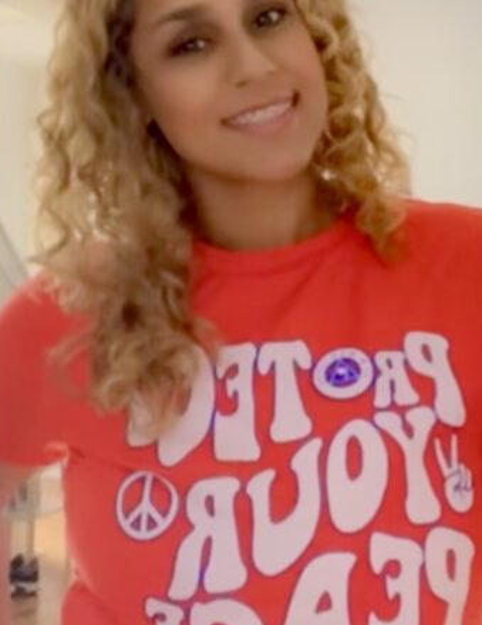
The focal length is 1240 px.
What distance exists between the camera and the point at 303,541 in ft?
2.36

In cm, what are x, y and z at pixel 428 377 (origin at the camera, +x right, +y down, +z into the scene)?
(11, 4, 75)

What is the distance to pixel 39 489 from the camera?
3935 millimetres

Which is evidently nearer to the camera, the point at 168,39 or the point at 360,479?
the point at 360,479

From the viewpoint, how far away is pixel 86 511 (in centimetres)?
79

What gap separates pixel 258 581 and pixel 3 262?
2.59 meters

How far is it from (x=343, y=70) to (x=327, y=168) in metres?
0.11

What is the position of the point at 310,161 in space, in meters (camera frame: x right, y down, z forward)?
(0.05, -0.10, 0.86)

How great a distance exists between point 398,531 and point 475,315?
0.47 ft

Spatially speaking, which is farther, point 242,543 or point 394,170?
point 394,170

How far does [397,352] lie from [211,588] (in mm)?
183

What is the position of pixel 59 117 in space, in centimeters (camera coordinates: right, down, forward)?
(-14, -15, 97)

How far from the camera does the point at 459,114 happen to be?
198 inches

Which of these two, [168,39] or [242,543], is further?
[168,39]

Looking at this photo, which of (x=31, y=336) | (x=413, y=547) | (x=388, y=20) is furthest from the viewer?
(x=388, y=20)

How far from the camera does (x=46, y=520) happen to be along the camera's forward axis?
470 cm

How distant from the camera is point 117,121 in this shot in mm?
920

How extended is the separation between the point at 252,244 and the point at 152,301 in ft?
0.28

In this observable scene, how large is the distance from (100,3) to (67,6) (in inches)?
2.0

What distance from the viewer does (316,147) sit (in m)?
0.87

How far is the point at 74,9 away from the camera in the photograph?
93 centimetres

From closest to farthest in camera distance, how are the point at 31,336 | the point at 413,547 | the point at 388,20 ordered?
1. the point at 413,547
2. the point at 31,336
3. the point at 388,20

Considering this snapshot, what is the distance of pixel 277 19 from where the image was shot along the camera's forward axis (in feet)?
2.85
